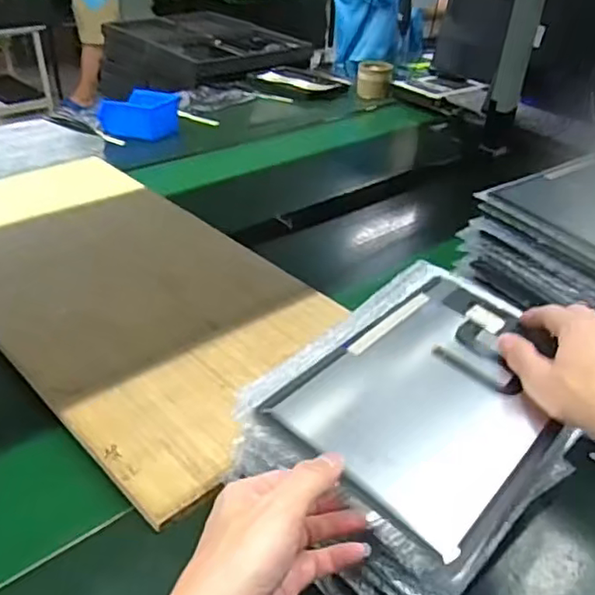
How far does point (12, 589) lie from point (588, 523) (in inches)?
19.39

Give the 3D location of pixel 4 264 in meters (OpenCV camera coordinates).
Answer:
(-0.371, -0.042, 0.766)

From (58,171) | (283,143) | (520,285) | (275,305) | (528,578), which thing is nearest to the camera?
(528,578)

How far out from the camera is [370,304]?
0.537 metres

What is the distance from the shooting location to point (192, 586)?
0.278 meters

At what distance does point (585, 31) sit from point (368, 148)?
481 mm

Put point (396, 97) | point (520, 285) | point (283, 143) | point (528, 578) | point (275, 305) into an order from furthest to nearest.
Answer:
point (396, 97)
point (283, 143)
point (275, 305)
point (520, 285)
point (528, 578)

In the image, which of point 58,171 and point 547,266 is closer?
point 547,266

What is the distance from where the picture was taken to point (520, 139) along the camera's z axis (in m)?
1.329

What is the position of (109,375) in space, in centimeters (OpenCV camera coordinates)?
(-19.5, 8.1, 63.0)

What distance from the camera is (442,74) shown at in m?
1.548

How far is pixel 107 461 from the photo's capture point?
54.1 centimetres

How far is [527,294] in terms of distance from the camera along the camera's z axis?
645 mm

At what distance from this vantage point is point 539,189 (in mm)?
700

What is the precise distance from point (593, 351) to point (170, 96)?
1066 mm

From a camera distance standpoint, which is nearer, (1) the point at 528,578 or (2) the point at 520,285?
(1) the point at 528,578

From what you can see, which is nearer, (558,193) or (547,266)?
(547,266)

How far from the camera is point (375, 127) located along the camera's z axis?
55.20 inches

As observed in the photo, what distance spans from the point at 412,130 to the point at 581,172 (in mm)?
689

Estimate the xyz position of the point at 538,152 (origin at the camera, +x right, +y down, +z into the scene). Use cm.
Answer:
(51.5, -30.9, 129.5)

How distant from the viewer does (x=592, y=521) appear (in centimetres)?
54.6

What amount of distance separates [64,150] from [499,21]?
3.214 feet

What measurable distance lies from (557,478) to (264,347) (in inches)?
12.73
